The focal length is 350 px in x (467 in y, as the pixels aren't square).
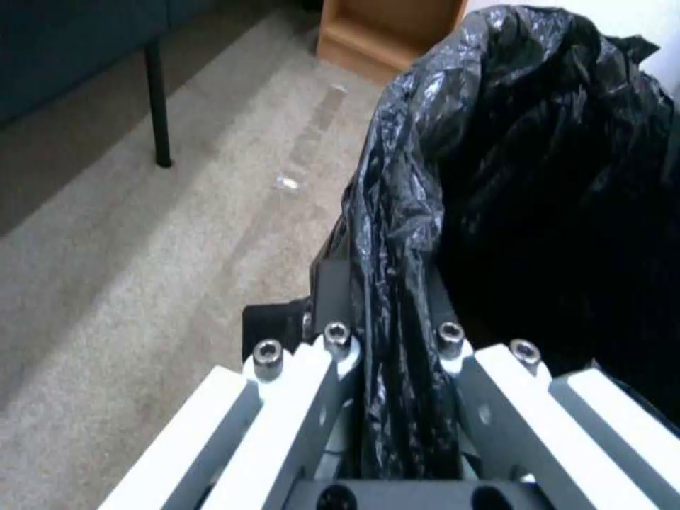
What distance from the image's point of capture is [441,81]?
5.16 inches

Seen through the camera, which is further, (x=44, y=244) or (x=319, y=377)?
(x=44, y=244)

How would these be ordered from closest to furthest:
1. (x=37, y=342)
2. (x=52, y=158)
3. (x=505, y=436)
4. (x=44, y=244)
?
(x=505, y=436)
(x=37, y=342)
(x=44, y=244)
(x=52, y=158)

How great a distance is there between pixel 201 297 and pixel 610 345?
0.466 m

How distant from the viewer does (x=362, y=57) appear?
1.070 metres

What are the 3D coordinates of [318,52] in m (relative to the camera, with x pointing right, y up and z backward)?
(-0.062, 0.481, -1.091)

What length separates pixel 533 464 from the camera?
0.064 metres

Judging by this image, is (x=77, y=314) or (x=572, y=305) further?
(x=77, y=314)

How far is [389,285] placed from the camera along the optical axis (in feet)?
0.341

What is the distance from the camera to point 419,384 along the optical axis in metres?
0.090

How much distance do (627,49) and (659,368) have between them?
5.29 inches

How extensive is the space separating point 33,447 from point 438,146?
452mm

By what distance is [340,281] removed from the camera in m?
0.112

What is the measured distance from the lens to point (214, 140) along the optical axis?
0.716m

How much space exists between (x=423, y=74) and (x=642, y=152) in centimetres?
13.0

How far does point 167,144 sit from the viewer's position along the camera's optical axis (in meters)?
0.622

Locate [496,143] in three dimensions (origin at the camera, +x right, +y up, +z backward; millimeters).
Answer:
(80, 42, -174)

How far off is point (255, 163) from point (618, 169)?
0.622 m

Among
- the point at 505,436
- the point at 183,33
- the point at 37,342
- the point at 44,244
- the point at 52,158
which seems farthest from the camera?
the point at 183,33

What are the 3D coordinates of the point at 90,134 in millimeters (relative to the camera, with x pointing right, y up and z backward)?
(-455, 165, -632)

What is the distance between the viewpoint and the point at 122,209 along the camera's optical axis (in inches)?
21.89

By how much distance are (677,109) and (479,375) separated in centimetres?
17.5
